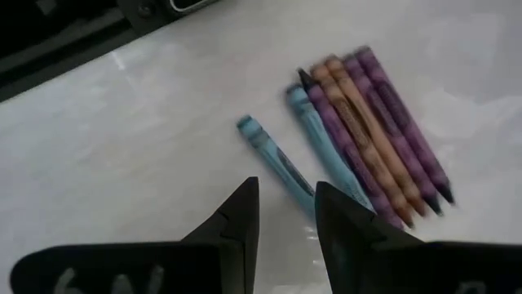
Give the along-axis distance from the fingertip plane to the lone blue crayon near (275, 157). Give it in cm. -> Roughly 2.0 cm ahead of the tips.
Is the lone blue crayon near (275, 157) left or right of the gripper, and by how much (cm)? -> Looks like 0.6 cm to the left.
